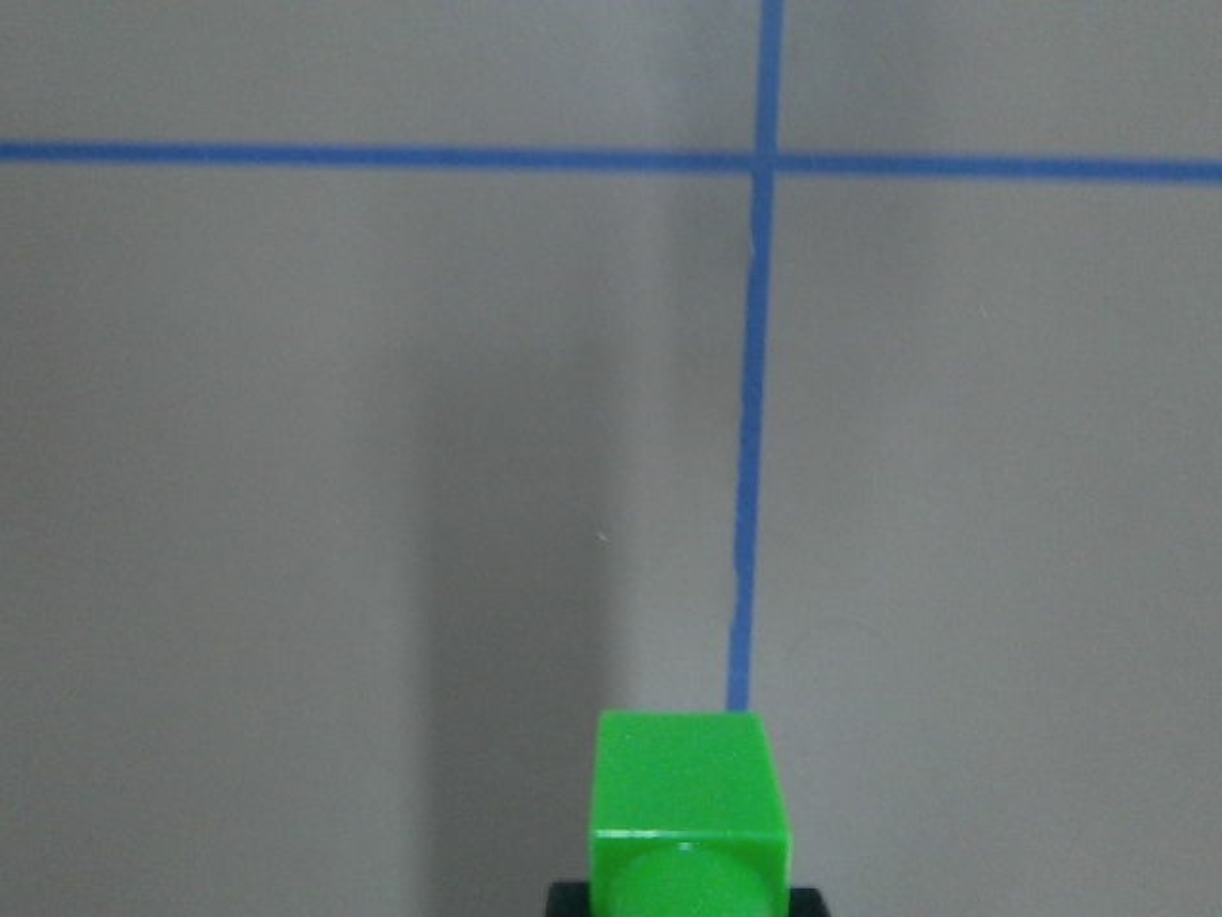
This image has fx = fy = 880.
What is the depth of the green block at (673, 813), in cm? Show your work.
Real size ≈ 3.1 cm
Edge pixels: (592, 813), (783, 813)
Size in pixels = 783 − 592 = 191 px
Distance from the camera = focal length × real size / size in pixels = 880 × 3.1 / 191 = 14.3 cm
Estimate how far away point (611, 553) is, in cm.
40.7
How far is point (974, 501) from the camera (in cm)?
39.0
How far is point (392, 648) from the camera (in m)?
0.42
